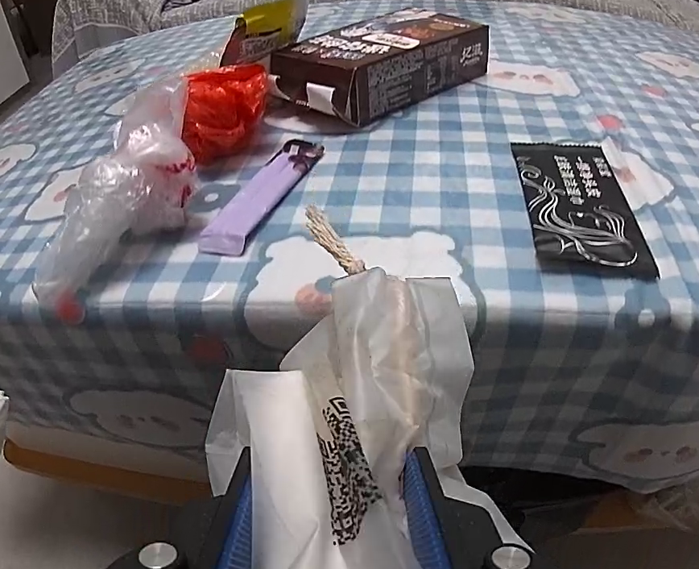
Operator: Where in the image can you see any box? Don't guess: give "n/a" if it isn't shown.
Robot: (384, 64)
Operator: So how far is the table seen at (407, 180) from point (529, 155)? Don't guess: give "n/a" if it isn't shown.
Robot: From the table seen at (407, 180) to point (529, 155) it is 7.9 centimetres.
